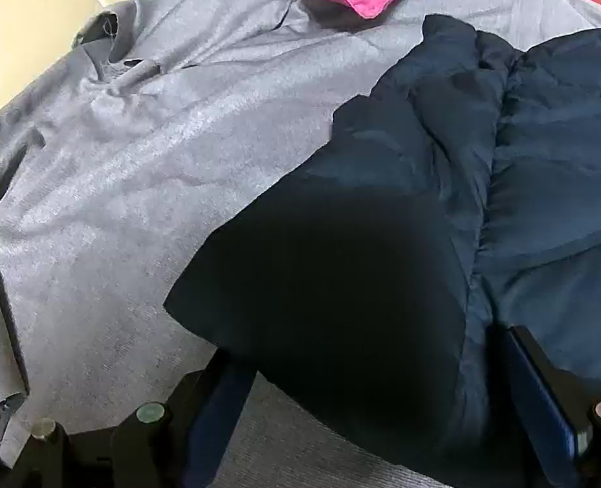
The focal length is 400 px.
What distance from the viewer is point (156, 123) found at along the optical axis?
1.192ft

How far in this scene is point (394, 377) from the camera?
0.319 ft

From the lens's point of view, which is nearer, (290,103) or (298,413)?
(298,413)

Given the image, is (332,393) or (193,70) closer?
(332,393)

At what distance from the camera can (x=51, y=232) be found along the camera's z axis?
0.271 m

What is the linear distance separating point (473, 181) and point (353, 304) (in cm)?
8.0

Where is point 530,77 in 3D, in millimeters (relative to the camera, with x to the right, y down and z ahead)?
(135, -101, 194)

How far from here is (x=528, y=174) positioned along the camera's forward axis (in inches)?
5.66

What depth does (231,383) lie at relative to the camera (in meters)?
0.100

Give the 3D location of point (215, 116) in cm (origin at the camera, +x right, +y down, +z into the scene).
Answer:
(-7.5, -10.6, 32.1)

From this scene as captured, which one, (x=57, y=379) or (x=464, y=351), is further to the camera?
(x=57, y=379)

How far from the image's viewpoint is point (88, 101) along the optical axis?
1.306 feet

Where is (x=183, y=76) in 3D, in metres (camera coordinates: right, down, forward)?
(-0.136, -0.180, 0.398)

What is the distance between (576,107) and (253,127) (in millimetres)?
227

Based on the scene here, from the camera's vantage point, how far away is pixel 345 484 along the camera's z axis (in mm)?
142

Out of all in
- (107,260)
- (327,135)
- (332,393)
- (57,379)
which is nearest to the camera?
(332,393)

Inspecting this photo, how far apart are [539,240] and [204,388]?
12.1 centimetres

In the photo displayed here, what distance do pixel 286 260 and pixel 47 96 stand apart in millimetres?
441

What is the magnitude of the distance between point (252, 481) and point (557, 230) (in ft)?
0.533

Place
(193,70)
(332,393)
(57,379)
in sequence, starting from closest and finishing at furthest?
1. (332,393)
2. (57,379)
3. (193,70)

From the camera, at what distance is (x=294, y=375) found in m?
0.105

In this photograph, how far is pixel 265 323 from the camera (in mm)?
108

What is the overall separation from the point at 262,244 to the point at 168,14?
0.479m
